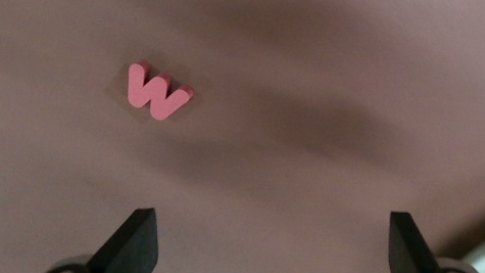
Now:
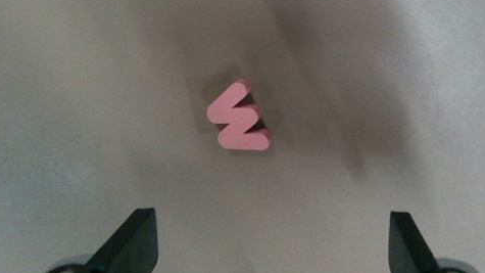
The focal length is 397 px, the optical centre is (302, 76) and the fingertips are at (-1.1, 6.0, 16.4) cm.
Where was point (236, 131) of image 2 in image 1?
[160, 102]
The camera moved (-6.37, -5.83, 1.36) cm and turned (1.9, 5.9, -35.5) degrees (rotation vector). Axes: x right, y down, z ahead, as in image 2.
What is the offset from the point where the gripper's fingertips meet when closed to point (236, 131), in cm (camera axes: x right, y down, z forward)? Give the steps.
Same point in image 1: (160, 102)
Lens distortion: small
With the camera's turn undone = (160, 102) rotated by (-1.9, -5.9, 35.5) degrees = (123, 12)
Shift in y = 12 - 131 = -119 px
Pixels from centre = 12 - 76 = -64 px
Depth = (focal length * move down - pixels from centre * move ahead) / shift = (397 * (-5.83) - (-64) * 1.36) / (-119) = (-2314.51 - (-87.04)) / (-119) = -2227.47 / (-119) = 18.7 cm
Right of the camera = (x - centre x) * depth / focal length = (236 - 302) * 18.7 / 397 = -3.1 cm
Down from the camera = (y - centre y) * depth / focal length = (131 - 76) * 18.7 / 397 = 2.6 cm
Offset = (right, down, depth) - fingertips = (-3.1, 2.6, 18.7) - (-1.1, 6.0, 16.4) = (-2.0, -3.4, 2.3) cm
If I closed now, would that point be between the fingertips? no
